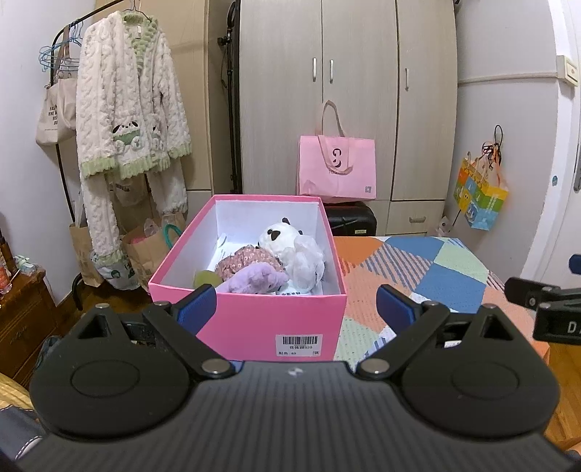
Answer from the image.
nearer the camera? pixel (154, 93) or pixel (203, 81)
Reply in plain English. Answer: Measured from the camera, the closer of pixel (154, 93) and pixel (203, 81) is pixel (154, 93).
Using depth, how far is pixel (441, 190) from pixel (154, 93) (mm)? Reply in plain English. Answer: distance from pixel (441, 190) to pixel (154, 93) is roughly 1431 millimeters
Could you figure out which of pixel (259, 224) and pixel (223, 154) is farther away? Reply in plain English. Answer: Of pixel (259, 224) and pixel (223, 154), the one sitting further away is pixel (223, 154).
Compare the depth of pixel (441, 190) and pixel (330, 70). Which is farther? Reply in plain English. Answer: Given pixel (441, 190) and pixel (330, 70), the farther one from the lens is pixel (441, 190).
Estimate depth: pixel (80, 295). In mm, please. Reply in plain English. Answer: Relative to the camera, pixel (80, 295) sits at a depth of 1185 millimeters.
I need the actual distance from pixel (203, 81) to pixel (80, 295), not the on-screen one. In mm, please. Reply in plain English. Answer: A straight line from pixel (203, 81) to pixel (80, 295) would be 1358 millimeters long.
